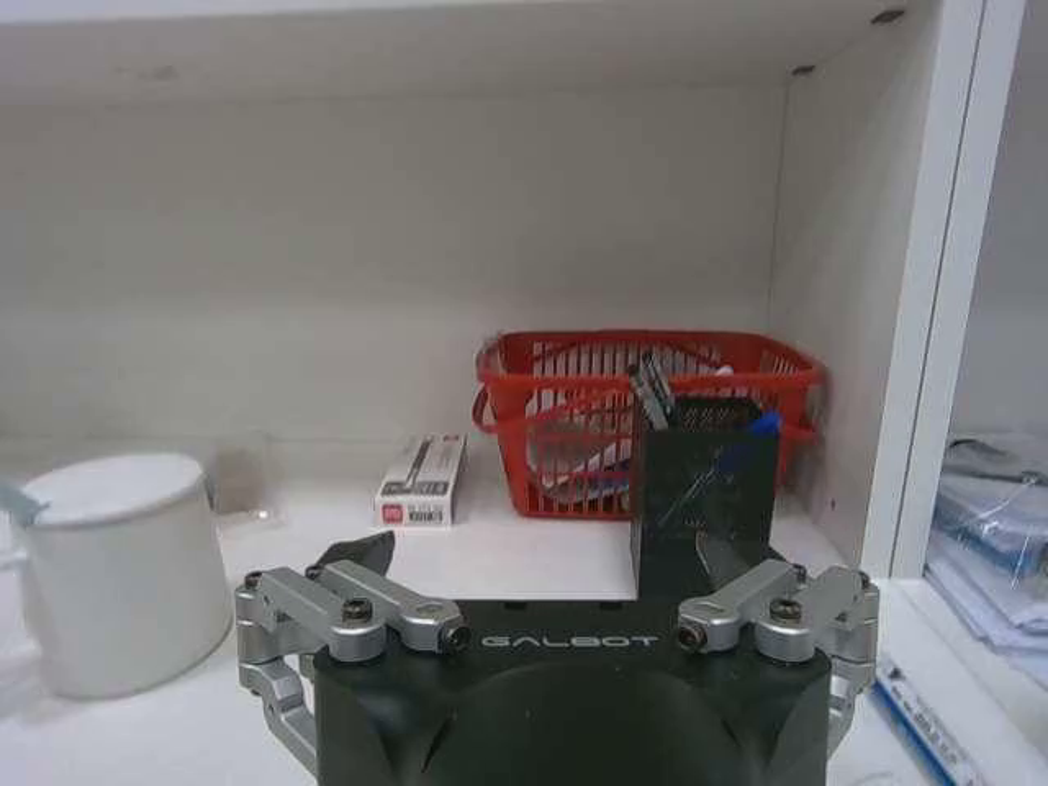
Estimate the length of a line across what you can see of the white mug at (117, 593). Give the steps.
True span ≈ 12.0 cm
Edge pixels: (89, 462), (138, 689)
Span in pixels = sqrt((138 - 89)^2 + (689 - 462)^2) = 232 px
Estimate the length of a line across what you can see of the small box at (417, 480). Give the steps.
True span ≈ 5.8 cm
Edge pixels: (383, 480), (457, 480)
Span in pixels = 457 - 383 = 74 px
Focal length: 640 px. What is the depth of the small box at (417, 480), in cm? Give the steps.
Distance from the camera = focal length * true span / span in pixels = 640 * 5.8 / 74 = 50.2 cm
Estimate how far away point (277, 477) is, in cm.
57.1
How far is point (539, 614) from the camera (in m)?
0.13
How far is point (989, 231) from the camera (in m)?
0.55
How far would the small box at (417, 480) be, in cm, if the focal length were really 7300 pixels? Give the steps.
Distance from the camera = focal length * true span / span in pixels = 7300 * 5.8 / 74 = 572.2 cm
